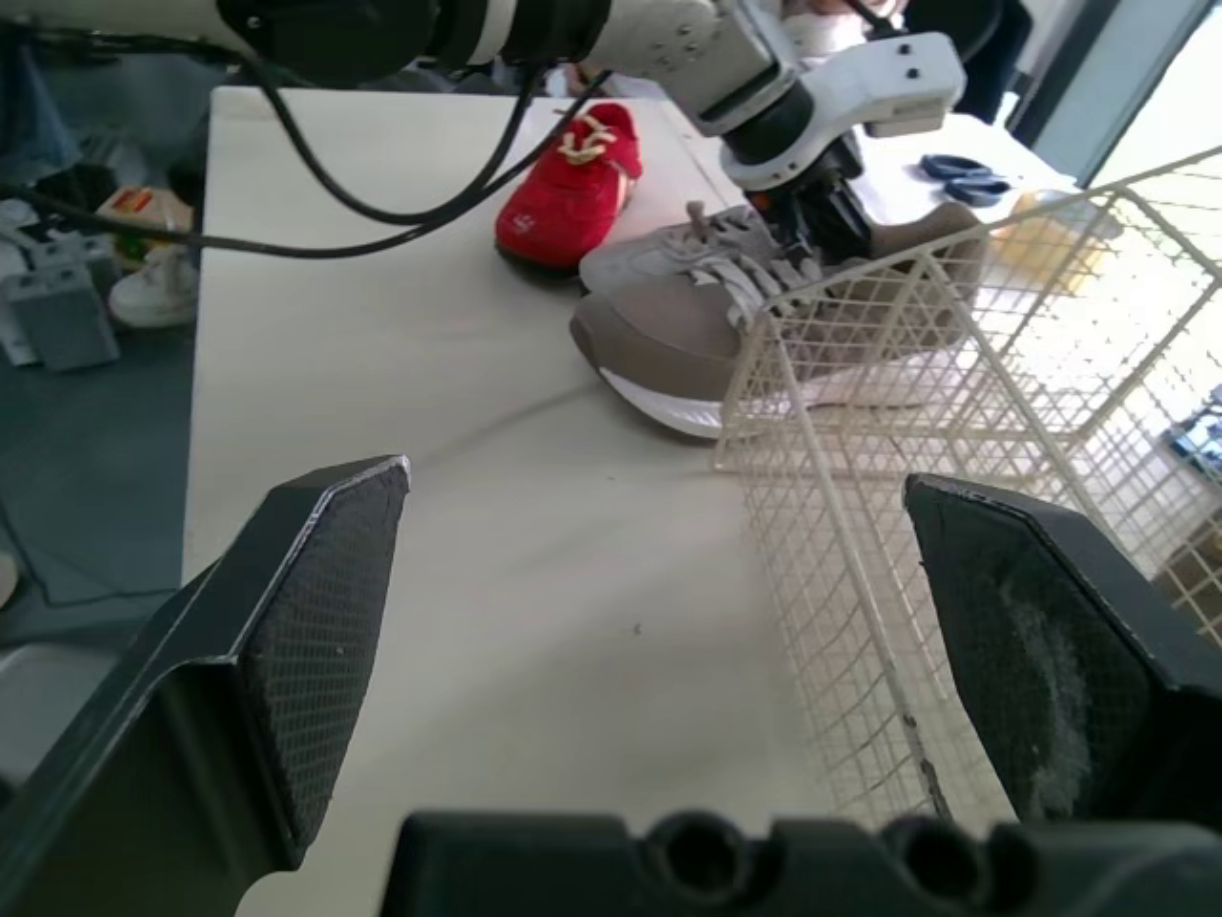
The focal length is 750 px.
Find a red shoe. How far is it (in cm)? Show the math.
Pixel: (558, 218)
Edge pixels: (539, 162), (614, 219)
Span in the image = √((614 − 539)² + (219 − 162)²) = 94 px
Real span ≈ 6.2 cm
Depth = focal length × real span ÷ span in the image = 750 × 6.2 ÷ 94 = 49.5 cm
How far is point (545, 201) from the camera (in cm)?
46.4
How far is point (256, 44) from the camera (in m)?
0.250
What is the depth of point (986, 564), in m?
0.081
